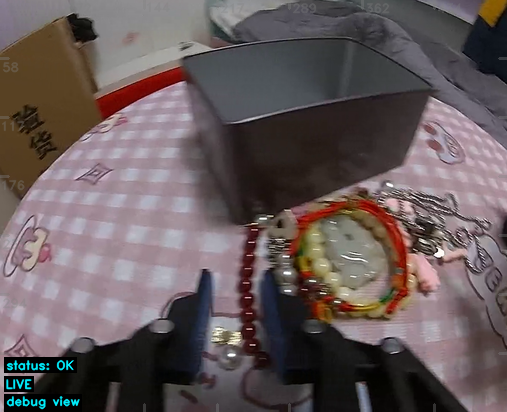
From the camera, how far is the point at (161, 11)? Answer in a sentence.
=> Measured from the camera, the point at (161, 11) is 1138 mm away.
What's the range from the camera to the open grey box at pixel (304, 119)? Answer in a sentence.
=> The distance between the lens and the open grey box at pixel (304, 119) is 107 mm.
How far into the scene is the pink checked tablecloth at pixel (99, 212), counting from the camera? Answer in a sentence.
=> Seen from the camera, the pink checked tablecloth at pixel (99, 212) lies at a depth of 155 mm.
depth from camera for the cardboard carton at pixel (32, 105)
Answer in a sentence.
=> Judging by eye, the cardboard carton at pixel (32, 105) is 585 mm from the camera.
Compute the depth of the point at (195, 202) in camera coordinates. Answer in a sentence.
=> Looking through the camera, the point at (195, 202) is about 158 mm away.
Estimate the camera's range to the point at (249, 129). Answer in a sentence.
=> In camera coordinates, the point at (249, 129) has a depth of 100 mm.
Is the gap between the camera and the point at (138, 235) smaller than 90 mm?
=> No.
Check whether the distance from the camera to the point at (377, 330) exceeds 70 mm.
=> Yes.
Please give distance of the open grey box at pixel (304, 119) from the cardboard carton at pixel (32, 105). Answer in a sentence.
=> As the crow flies, the open grey box at pixel (304, 119) to the cardboard carton at pixel (32, 105) is 929 mm.
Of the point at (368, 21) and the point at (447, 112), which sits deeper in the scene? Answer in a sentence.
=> Between the point at (447, 112) and the point at (368, 21), the one that lies farther from the camera is the point at (368, 21).
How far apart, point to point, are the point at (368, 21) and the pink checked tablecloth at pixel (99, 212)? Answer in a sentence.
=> A string stretched from the point at (368, 21) to the pink checked tablecloth at pixel (99, 212) would measure 1158 mm.
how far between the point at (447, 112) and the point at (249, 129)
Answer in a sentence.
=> The direct distance between the point at (447, 112) and the point at (249, 129) works out to 287 mm.
